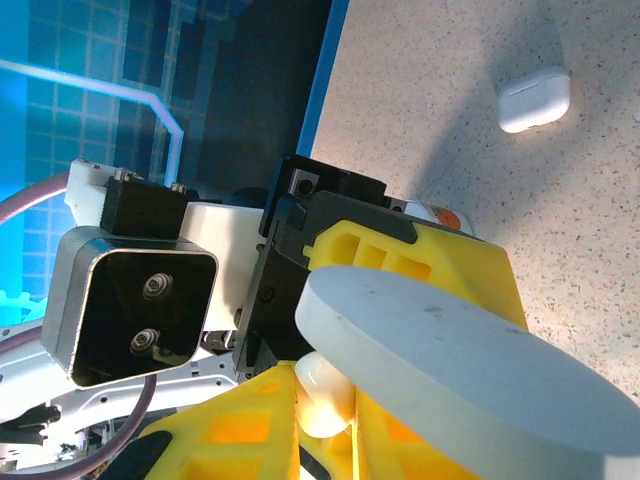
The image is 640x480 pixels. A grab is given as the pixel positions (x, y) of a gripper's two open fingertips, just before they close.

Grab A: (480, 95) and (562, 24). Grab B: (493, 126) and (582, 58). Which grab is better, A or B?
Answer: B

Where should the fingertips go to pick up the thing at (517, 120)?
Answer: [[536, 67], [537, 140]]

